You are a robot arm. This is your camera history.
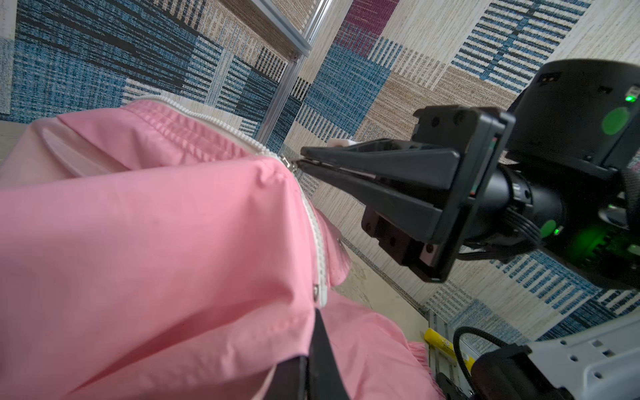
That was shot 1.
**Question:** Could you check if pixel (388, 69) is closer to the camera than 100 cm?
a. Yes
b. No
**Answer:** a

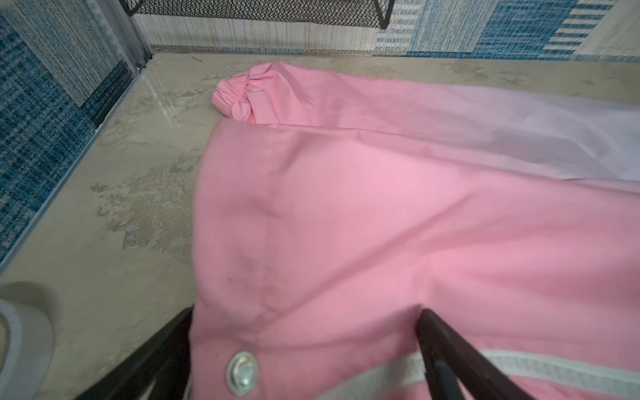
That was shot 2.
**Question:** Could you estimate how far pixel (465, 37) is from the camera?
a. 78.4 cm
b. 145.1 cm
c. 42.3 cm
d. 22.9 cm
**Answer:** c

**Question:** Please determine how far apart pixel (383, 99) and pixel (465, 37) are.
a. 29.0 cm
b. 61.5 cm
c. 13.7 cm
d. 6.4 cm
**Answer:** a

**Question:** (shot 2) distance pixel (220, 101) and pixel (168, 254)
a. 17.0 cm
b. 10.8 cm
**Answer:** a

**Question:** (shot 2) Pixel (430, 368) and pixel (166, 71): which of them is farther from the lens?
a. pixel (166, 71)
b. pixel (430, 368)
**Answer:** a

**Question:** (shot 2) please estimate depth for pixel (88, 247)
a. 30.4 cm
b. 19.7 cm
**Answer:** b

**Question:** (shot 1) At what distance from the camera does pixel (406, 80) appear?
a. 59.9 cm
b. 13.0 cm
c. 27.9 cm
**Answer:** a

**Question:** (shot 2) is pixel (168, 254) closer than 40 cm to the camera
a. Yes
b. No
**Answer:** a

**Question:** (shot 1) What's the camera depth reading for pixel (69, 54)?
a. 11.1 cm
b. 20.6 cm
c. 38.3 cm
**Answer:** c

